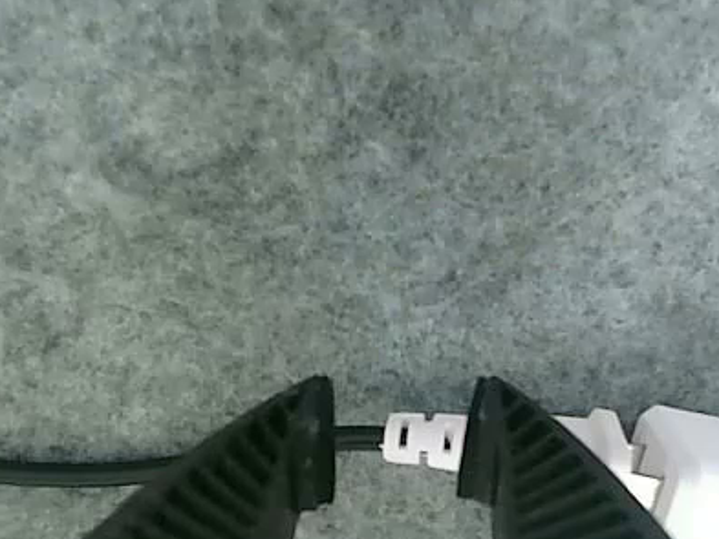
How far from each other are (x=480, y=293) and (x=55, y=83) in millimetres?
77

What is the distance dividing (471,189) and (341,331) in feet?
0.108

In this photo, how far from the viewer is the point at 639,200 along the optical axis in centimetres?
13.7

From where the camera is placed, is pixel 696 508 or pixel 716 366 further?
pixel 716 366

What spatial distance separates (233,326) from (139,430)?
0.025 meters

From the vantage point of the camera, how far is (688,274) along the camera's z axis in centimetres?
14.0

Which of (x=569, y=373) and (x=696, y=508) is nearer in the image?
(x=696, y=508)

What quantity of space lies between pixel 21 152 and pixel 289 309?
0.050m

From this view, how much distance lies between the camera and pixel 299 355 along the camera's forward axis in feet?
0.470

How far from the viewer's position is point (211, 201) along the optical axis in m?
0.138

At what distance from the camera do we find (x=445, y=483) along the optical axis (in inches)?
5.82

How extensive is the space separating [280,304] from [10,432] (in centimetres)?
5.2

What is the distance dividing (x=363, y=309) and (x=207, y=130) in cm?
3.9

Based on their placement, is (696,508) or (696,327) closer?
(696,508)

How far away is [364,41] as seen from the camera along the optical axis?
0.132 metres

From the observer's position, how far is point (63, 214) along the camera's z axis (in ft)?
0.454

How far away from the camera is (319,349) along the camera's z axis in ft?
0.469

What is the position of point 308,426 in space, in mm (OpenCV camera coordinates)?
(-7, 22, 115)

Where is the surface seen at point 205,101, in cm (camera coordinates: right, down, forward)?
(-2.5, -2.7, 13.5)

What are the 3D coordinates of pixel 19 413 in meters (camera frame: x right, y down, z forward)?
(-0.058, 0.025, 0.146)

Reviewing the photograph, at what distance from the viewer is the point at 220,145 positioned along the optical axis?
0.136 m
